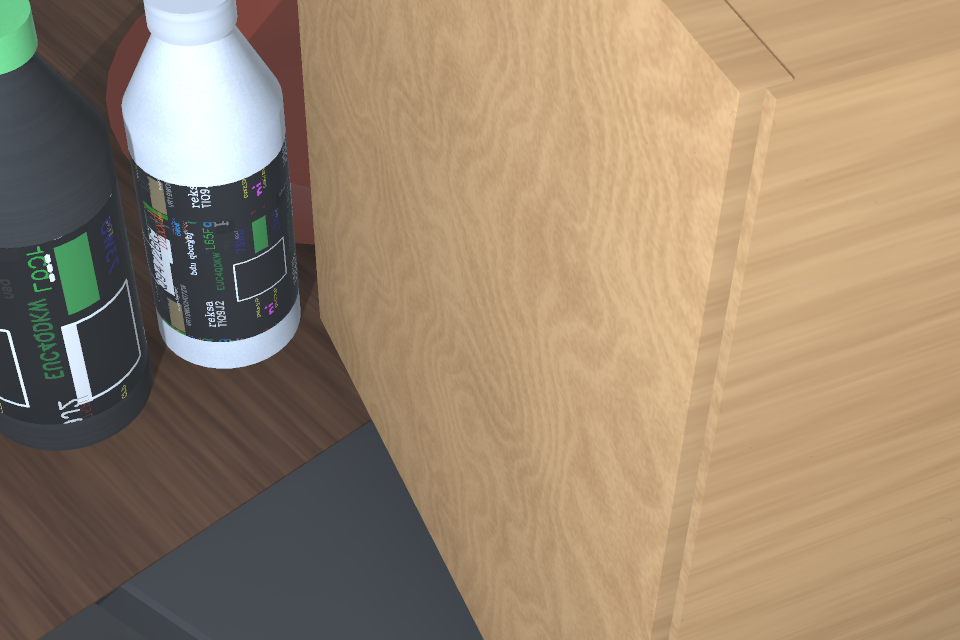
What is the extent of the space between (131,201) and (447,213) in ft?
0.92

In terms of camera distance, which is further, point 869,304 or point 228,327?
point 228,327

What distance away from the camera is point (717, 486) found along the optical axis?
1.221ft

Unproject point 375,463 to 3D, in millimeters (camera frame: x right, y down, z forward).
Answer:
(-38, 53, 625)

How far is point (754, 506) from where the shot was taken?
1.263 feet

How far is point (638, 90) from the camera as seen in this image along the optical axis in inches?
13.06

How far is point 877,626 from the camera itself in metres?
0.46

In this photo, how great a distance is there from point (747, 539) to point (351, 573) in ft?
0.74

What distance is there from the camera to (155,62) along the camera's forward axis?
0.57m

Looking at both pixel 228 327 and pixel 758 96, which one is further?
pixel 228 327

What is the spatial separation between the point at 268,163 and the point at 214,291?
0.188 ft

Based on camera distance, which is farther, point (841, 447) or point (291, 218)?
point (291, 218)

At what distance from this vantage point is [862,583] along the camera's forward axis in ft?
1.42

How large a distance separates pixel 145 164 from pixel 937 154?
335 mm

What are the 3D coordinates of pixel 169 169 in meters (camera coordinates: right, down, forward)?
(-0.106, -0.051, 0.583)

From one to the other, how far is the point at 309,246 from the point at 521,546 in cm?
24.0

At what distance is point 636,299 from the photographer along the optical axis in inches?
14.28

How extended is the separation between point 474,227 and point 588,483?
0.08 meters

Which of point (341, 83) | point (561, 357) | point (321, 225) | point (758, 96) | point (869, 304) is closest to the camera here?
point (758, 96)

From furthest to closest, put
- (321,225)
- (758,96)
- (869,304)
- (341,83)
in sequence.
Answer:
(321,225)
(341,83)
(869,304)
(758,96)

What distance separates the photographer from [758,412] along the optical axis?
35.9 centimetres

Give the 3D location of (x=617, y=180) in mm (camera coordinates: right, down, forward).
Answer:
(29, -29, 354)

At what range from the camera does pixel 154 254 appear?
62.4 cm
